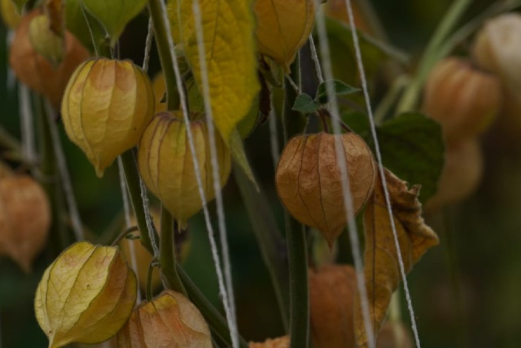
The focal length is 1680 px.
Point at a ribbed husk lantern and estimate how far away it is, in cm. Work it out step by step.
Pixel: (107, 108)
Edge pixels: (95, 172), (117, 61)
Size in pixels = √((117 - 95)² + (172 - 61)²) = 113 px
Physical size ≈ 4.2 cm
Distance = focal length × physical size / size in pixels = 1680 × 4.2 / 113 = 62.4 cm
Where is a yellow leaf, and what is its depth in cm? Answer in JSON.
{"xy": [219, 28], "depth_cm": 59.1}
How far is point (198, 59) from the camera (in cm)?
59.4
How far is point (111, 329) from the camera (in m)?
0.638
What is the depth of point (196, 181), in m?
0.613
